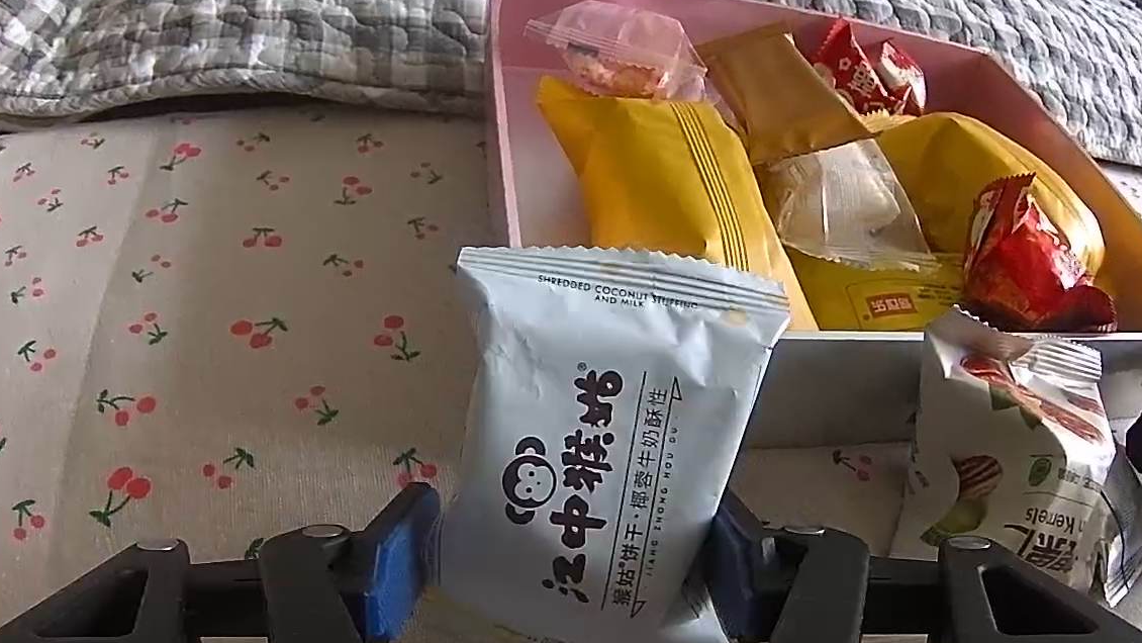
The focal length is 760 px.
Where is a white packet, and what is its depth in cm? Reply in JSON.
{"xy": [621, 366], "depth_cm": 12.1}
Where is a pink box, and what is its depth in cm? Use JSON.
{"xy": [829, 389], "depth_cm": 17.3}
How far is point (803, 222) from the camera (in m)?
0.21
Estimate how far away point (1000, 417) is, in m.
0.14
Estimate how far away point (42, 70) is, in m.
0.28
